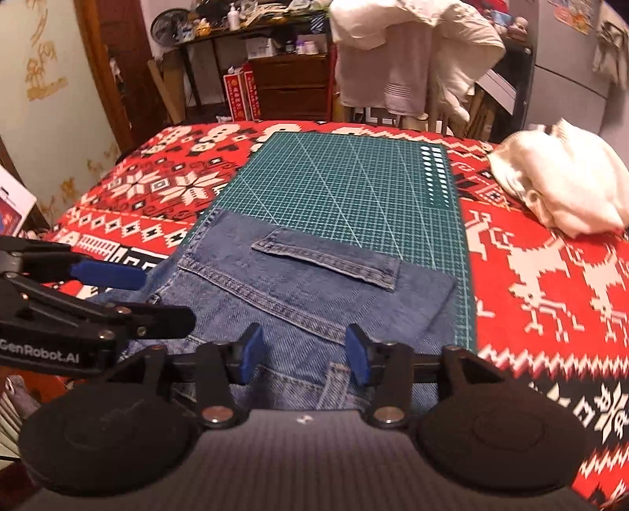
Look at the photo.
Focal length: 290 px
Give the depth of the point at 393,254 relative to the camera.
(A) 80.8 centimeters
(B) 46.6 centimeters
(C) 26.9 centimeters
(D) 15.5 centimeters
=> C
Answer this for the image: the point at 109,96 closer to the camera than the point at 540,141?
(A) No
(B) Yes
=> A
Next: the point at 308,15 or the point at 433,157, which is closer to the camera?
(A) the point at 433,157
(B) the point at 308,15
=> A
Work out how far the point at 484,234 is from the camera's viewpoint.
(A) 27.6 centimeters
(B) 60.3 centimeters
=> A
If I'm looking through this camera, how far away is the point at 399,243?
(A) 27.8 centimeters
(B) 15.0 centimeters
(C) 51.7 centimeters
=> A
